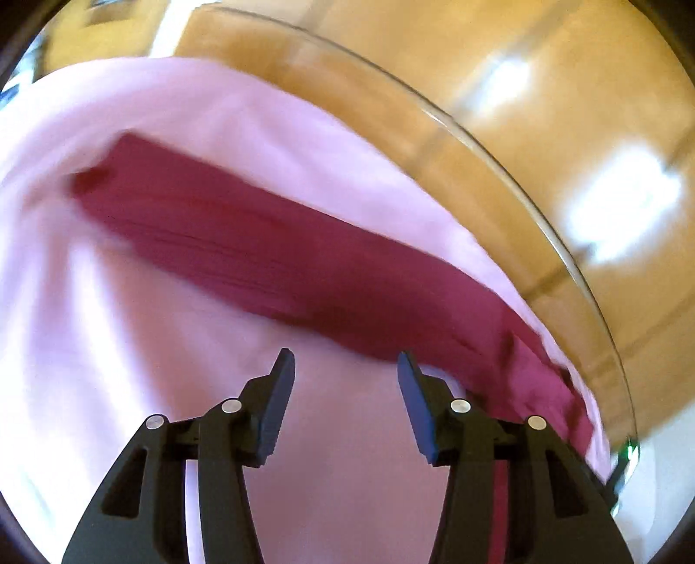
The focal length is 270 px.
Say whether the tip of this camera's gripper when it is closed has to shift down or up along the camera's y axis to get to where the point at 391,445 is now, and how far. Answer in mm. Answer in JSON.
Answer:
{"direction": "down", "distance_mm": 53}

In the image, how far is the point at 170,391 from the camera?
0.09 m

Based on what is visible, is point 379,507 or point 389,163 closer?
point 379,507

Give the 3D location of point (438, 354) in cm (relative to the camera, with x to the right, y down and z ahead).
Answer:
(7.3, 5.4, 20.1)

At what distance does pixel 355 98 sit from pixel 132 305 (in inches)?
20.80

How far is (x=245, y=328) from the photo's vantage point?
128mm

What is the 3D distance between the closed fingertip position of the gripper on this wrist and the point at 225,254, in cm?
9.0

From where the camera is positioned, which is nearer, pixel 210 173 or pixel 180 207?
pixel 180 207

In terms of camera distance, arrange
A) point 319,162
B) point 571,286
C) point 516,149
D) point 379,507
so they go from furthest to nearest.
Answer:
point 571,286, point 516,149, point 319,162, point 379,507

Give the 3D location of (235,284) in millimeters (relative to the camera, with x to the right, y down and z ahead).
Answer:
(-62, -2, 140)

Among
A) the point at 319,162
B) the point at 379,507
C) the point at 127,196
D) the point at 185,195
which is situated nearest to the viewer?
the point at 379,507

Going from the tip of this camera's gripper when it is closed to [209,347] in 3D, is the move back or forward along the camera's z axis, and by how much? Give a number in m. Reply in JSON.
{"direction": "back", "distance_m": 0.020}

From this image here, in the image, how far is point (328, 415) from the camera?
122 mm

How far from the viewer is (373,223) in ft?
0.87

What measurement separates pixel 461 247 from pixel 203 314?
0.35 m

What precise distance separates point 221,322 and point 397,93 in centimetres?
50.4

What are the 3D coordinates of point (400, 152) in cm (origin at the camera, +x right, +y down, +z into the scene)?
(10.4, -26.7, 47.3)

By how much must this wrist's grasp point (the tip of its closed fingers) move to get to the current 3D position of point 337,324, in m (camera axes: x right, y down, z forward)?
(-0.006, -0.012, 0.033)

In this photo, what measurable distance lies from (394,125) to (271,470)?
1.782 feet

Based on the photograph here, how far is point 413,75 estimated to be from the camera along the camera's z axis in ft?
1.23

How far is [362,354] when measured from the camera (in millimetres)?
161

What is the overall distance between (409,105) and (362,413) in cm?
51.1

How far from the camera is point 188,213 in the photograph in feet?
0.48

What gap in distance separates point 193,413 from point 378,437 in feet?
0.31

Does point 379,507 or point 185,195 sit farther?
point 185,195

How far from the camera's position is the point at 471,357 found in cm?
21.7

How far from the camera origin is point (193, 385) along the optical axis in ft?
0.31
